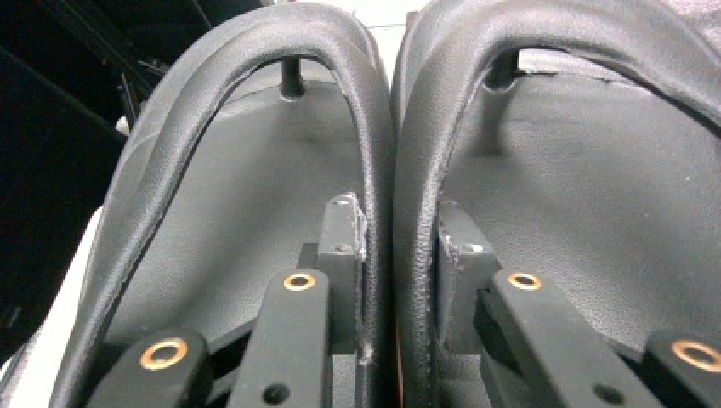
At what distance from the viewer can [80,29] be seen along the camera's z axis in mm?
1024

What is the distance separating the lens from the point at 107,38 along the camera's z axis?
1079mm

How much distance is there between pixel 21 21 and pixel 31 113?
0.231 metres

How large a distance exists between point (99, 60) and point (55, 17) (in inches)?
7.25

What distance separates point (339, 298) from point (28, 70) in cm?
131.1

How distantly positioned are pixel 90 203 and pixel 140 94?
1.309 ft

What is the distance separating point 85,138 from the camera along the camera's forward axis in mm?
1120

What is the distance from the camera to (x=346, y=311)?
0.242 feet

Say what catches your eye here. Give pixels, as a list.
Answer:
- black sandals (255, 196)

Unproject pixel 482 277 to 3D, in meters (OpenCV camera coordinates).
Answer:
(0.024, 0.015, 0.073)

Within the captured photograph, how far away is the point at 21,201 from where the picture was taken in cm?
96.8

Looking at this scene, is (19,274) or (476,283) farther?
(19,274)

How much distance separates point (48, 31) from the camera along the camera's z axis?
1017mm

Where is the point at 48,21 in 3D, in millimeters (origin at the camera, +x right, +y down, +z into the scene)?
(-855, -501, 1010)

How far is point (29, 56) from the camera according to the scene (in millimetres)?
987

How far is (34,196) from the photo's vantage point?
3.265 ft
